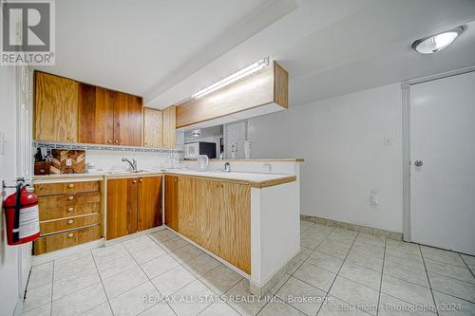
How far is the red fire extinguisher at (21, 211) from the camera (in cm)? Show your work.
Endpoints: (17, 178), (25, 243)
Physical size ≈ 36.8 cm
Apparent size = √((25 - 17)² + (243 - 178)²) = 65 px
Focal length ≈ 170 px
Distance = focal length × physical size / apparent size = 170 × 36.8 / 65 = 96.2 cm
